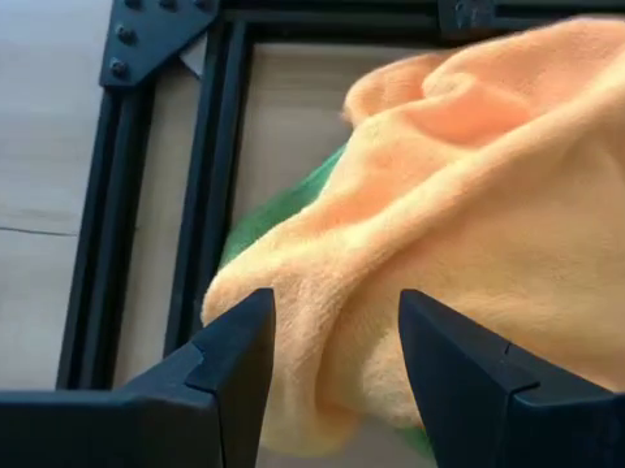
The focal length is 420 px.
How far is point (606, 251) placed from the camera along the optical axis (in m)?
0.143

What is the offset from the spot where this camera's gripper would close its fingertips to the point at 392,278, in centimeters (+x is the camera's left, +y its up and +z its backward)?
(-1.7, 0.6, -2.0)

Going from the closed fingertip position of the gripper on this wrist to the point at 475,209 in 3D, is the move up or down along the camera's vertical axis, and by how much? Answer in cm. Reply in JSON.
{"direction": "up", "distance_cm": 2.8}

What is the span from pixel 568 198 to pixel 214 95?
0.570 feet

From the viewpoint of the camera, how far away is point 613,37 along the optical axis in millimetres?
167

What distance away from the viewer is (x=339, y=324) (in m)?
0.126

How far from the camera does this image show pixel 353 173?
14.6 centimetres

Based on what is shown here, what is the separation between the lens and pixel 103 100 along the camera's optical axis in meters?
0.234

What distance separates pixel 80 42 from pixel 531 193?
0.260 metres

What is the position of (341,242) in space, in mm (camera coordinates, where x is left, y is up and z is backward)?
(-9, -3, -128)

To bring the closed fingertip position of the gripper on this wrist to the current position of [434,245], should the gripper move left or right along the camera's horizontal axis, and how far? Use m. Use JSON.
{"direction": "right", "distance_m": 0.030}

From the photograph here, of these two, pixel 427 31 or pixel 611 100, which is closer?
pixel 611 100

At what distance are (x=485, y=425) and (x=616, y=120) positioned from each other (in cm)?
13.2

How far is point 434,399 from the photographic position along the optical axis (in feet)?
0.277

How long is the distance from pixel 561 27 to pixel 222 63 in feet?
0.529

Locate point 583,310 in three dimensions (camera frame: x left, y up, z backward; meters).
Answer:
(-0.088, -0.025, -0.137)

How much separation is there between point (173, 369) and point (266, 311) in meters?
0.029

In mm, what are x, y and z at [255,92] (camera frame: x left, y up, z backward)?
(32, 79, -235)

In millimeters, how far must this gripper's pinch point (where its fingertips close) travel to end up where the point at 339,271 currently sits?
15

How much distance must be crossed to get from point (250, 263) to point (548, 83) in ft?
0.464

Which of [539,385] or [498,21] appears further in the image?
[498,21]

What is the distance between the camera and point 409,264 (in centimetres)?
13.1

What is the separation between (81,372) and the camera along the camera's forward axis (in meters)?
0.217

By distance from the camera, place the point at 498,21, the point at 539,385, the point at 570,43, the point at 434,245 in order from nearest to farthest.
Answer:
the point at 539,385, the point at 434,245, the point at 570,43, the point at 498,21

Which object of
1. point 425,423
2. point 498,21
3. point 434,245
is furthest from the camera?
point 498,21

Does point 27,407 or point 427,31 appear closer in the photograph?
point 27,407

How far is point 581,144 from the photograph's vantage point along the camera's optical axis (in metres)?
0.145
